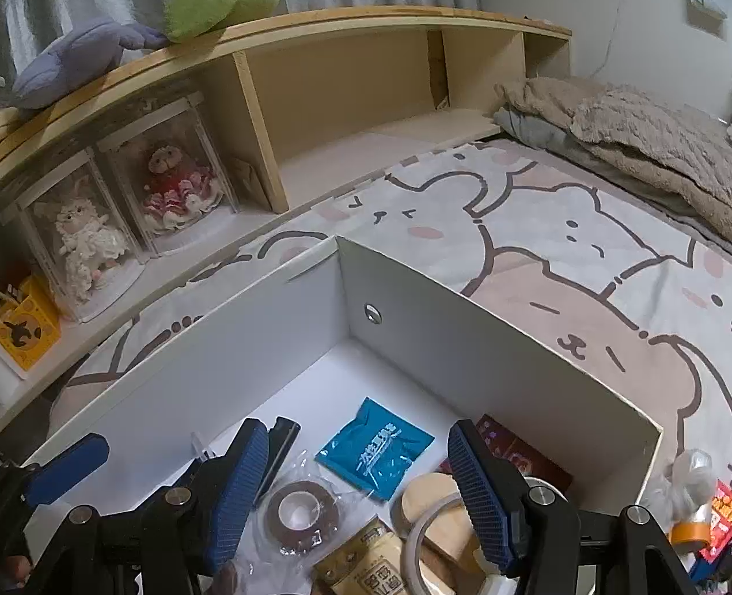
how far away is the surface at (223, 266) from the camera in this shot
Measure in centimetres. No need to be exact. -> About 43 centimetres
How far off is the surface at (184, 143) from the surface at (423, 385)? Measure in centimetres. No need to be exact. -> About 48 centimetres
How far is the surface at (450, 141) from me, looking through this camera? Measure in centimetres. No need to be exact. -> About 67 centimetres
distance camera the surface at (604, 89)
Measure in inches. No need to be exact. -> About 24 inches
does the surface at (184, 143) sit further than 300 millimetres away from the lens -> Yes
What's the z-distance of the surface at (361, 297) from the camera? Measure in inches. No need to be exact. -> About 12 inches
